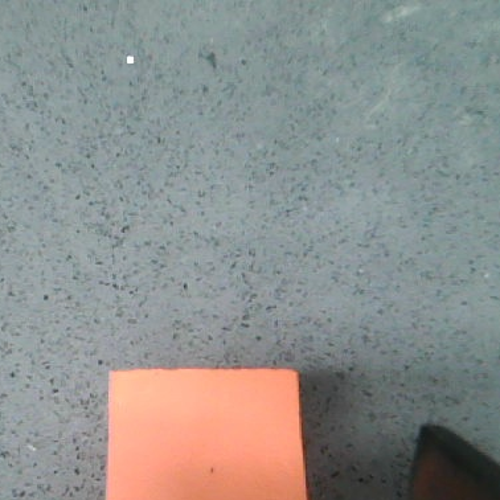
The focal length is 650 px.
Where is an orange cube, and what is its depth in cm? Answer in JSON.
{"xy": [207, 496], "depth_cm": 18.8}
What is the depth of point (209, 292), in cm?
28.4
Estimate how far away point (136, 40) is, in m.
0.345
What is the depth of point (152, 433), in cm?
19.6
